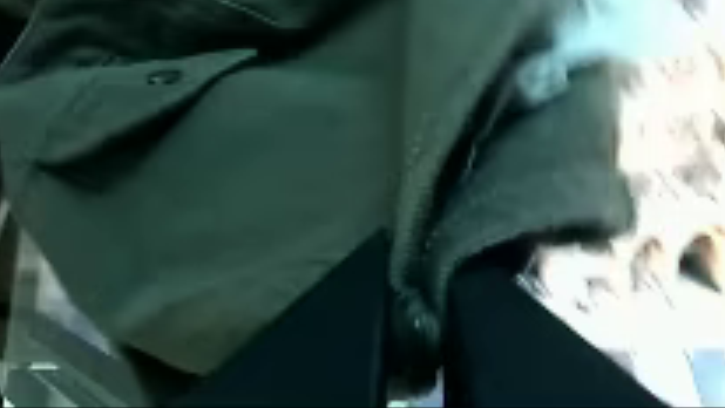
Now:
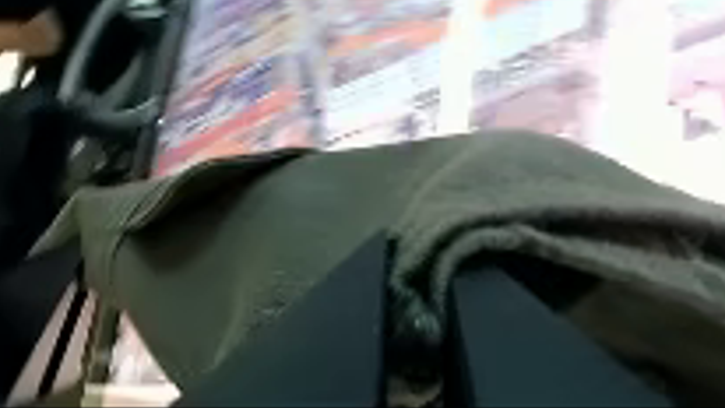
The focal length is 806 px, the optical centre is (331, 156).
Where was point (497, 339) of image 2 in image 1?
on the gripper
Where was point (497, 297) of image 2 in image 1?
on the gripper
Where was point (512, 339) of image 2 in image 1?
on the gripper
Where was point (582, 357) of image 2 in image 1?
on the gripper
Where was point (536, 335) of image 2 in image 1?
on the gripper
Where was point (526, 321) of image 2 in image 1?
on the gripper
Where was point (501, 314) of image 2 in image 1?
on the gripper
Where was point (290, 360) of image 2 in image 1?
on the gripper
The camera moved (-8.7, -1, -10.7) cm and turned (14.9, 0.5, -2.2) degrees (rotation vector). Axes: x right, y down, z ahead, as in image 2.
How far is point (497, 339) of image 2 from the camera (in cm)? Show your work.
Same point in image 1: it moves with the camera, so can't triangulate
Estimated depth ~ 11.7 cm
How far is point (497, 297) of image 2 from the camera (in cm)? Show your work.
Same point in image 1: it moves with the camera, so can't triangulate
Estimated depth ~ 13.1 cm
